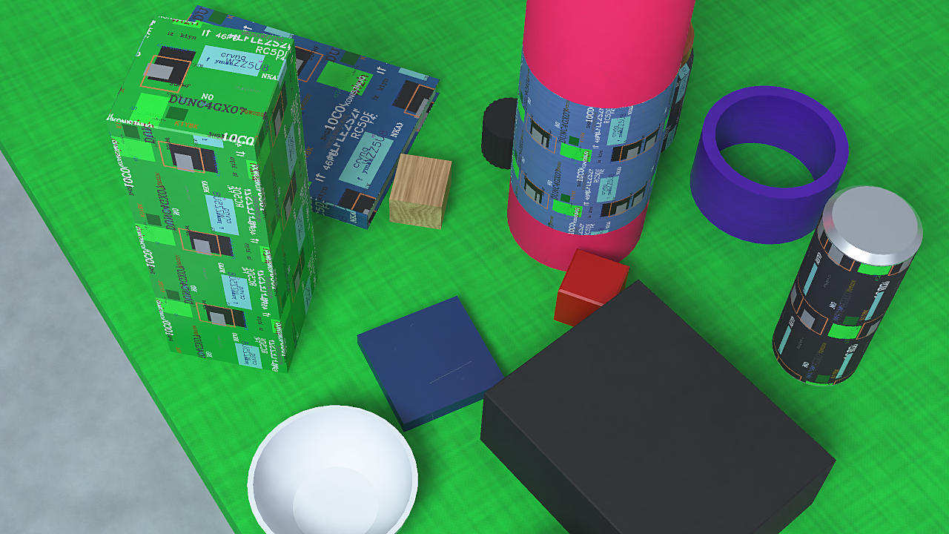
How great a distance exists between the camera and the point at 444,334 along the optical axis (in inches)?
32.48

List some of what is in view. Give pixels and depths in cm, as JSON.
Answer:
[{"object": "block", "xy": [420, 191], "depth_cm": 86.8}]

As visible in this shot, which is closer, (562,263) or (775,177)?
(562,263)

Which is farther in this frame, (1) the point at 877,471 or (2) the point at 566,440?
(1) the point at 877,471

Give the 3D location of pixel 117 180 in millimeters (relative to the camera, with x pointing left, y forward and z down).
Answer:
(231, 894, -56)

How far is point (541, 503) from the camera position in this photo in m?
0.773

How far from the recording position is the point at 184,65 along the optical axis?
2.197 feet

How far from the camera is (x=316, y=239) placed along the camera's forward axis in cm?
87.3

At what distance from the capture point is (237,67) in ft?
2.198

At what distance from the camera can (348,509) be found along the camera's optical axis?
2.508 ft

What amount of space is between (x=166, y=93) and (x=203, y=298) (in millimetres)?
145

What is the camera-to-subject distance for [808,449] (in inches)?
29.06

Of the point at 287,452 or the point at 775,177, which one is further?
the point at 775,177

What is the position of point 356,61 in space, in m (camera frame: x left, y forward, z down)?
(0.080, 0.941, -0.139)

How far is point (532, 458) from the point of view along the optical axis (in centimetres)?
74.7

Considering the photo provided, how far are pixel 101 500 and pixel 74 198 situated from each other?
746 mm

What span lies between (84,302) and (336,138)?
0.892m

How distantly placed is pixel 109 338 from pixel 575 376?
103.5 cm
